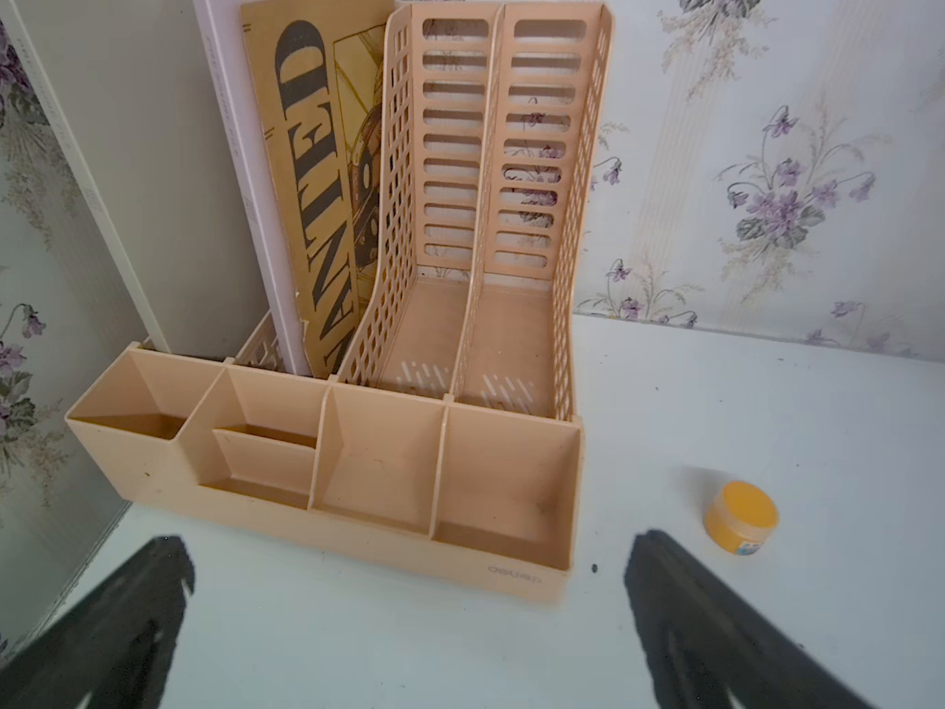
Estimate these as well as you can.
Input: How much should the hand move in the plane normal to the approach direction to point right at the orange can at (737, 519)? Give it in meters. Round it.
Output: right: 0.21 m, down: 0.17 m
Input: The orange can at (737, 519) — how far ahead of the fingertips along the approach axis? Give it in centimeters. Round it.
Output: 14 cm
